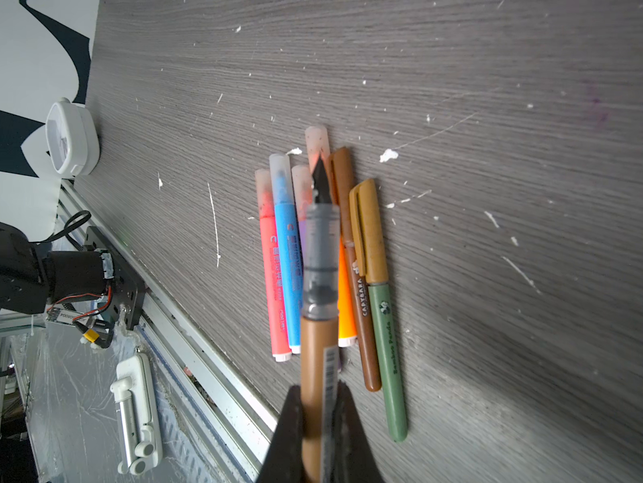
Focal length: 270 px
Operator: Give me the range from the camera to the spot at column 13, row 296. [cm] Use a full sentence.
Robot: The spot at column 13, row 296 sits 28.5 centimeters from the camera.
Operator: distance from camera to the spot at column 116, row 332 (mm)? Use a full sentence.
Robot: From the lens, the spot at column 116, row 332 is about 357 millimeters away.
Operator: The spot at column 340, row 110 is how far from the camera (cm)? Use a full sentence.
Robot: The camera is separated from the spot at column 340, row 110 by 18.3 centimeters.
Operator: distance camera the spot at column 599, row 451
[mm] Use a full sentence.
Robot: The camera is separated from the spot at column 599, row 451 by 109 millimeters.
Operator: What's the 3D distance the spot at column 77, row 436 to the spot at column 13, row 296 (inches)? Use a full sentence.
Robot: Taking depth into account, the spot at column 77, row 436 and the spot at column 13, row 296 are 12.0 inches apart.
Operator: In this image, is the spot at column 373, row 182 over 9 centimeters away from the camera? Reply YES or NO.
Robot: YES.
